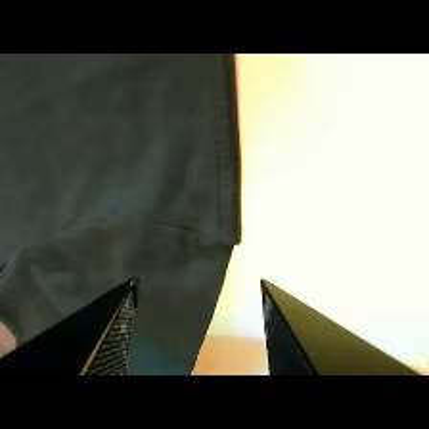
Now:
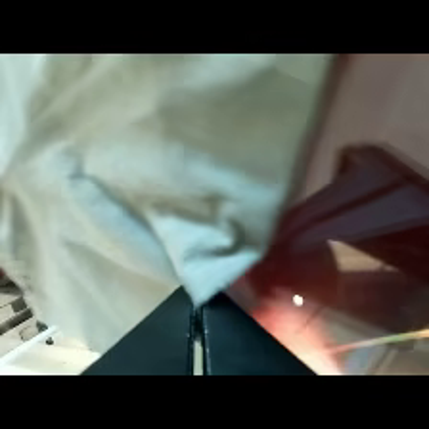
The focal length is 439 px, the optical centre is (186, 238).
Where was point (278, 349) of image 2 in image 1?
on the gripper
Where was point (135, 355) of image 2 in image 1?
on the gripper
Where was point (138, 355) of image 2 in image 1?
on the gripper
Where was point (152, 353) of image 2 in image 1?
on the gripper
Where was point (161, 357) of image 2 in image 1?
on the gripper
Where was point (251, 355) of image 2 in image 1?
on the gripper
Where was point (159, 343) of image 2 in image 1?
on the gripper
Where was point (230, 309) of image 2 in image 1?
on the gripper
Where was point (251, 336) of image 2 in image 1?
on the gripper
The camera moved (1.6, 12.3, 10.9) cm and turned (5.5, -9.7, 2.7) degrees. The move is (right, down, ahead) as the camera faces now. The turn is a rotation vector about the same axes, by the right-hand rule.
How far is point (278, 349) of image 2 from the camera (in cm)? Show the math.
Same point in image 1: it moves with the camera, so can't triangulate
Depth ≈ 11.0 cm
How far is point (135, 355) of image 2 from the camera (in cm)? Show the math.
Same point in image 1: it moves with the camera, so can't triangulate
Depth ≈ 10.5 cm
